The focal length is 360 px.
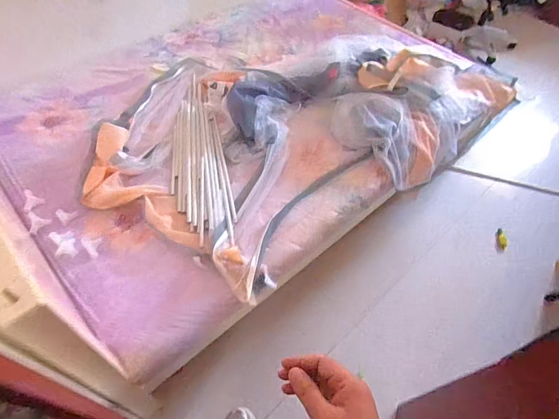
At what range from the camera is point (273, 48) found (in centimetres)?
179.2

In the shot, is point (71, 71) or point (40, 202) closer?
point (40, 202)

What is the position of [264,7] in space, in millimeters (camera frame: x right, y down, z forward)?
(-88, -1157, 2051)

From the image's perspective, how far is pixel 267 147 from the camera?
129.7 centimetres

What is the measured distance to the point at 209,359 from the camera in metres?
1.358

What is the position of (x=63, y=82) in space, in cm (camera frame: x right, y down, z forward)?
(-93.2, -54.8, 149.2)

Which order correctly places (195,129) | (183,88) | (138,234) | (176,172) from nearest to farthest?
(138,234)
(176,172)
(195,129)
(183,88)

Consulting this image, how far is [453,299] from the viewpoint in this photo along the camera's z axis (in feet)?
5.299

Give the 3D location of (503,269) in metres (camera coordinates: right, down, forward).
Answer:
(1.081, 0.292, 1.806)

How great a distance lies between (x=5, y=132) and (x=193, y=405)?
4.064ft

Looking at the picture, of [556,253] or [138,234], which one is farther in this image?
[556,253]

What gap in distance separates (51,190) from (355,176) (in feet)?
3.352

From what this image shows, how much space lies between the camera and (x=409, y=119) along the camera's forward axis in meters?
1.372

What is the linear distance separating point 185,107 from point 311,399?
1.302 meters

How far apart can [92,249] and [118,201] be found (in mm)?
169

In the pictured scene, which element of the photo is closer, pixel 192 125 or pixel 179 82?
pixel 192 125

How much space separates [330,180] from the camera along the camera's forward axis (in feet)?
4.200

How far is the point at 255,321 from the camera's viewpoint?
54.42 inches

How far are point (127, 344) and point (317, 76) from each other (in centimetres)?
120.1

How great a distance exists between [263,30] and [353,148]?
969 millimetres

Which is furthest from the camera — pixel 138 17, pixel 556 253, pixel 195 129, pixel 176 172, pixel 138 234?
pixel 556 253

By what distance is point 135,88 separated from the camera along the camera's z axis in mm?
1468

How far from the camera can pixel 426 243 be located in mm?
1798
